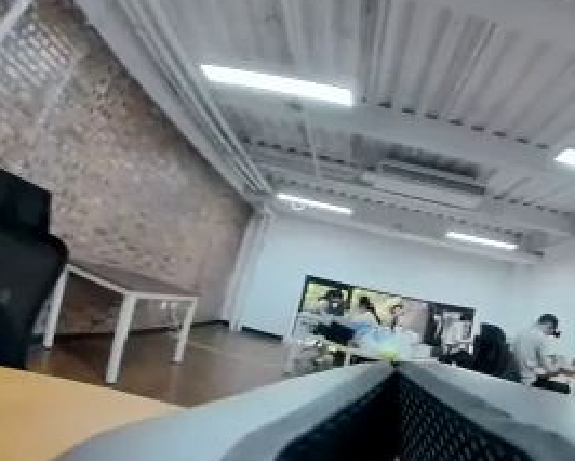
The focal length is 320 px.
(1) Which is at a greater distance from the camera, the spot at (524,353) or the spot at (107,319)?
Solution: spot at (107,319)
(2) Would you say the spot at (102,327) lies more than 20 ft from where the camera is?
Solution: no
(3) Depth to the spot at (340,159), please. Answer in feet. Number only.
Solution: 13.4
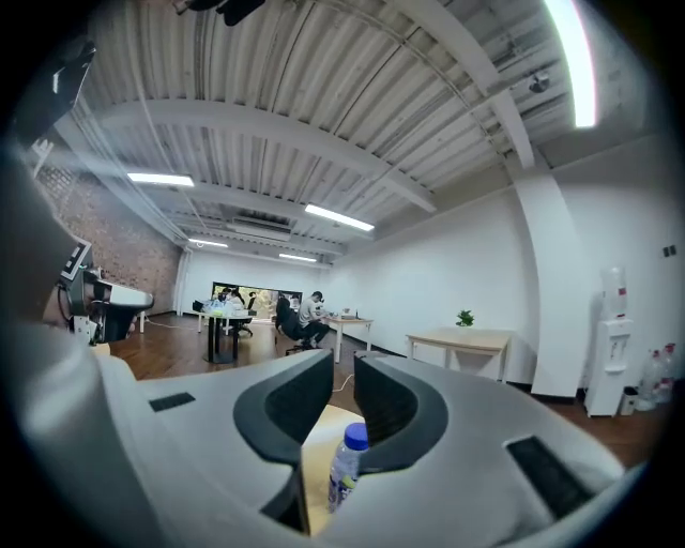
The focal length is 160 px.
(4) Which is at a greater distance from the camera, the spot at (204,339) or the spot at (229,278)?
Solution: spot at (229,278)
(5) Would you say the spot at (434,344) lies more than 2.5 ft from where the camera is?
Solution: yes
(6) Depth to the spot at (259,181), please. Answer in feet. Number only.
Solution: 6.9
